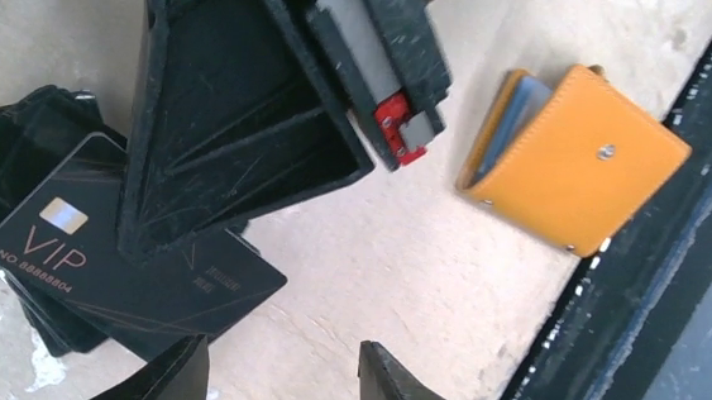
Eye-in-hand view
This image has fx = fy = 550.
Prompt: How far must the fingertips go to be at the card holder at (572, 160)? (Unit: cm)
Response: About 21.0 centimetres

